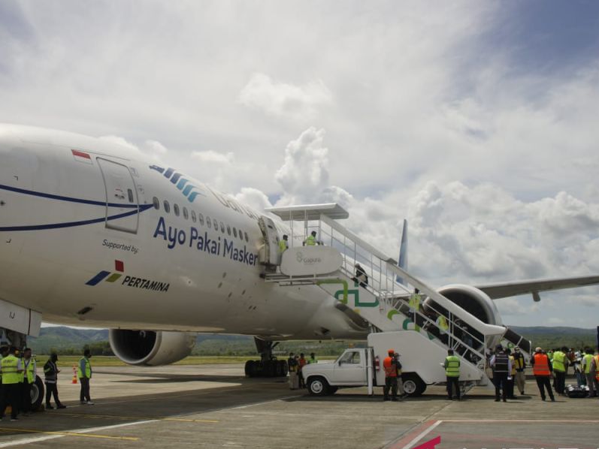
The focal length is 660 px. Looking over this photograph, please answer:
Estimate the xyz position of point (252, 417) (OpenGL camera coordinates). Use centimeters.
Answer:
(-83, -337, -1159)

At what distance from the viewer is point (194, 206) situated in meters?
13.9

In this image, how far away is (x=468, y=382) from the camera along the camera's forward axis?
18.0 meters

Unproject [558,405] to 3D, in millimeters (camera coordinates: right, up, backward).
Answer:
(5602, -3930, -14958)

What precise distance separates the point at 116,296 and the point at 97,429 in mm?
2915

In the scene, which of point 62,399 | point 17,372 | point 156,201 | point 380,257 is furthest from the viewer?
point 380,257

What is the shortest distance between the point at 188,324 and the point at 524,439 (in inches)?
332

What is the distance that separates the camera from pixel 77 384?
22728mm

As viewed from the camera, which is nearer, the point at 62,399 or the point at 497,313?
the point at 62,399

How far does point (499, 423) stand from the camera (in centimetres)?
1093

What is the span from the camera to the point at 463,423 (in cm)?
1086

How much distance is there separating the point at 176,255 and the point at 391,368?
5.78 meters

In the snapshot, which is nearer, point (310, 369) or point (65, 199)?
point (65, 199)

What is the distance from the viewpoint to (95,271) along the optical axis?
11.0 m

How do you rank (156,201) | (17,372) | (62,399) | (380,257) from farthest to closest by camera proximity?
(380,257) → (62,399) → (156,201) → (17,372)

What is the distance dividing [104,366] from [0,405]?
108ft

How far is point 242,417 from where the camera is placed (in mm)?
11554

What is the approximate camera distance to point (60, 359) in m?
70.6

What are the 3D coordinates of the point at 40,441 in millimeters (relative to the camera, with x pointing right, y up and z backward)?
(-3265, -2750, -8151)

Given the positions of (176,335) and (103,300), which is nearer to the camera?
(103,300)

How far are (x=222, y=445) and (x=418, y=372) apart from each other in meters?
9.21

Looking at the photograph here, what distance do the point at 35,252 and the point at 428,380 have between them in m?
10.4

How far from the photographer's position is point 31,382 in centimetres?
1086
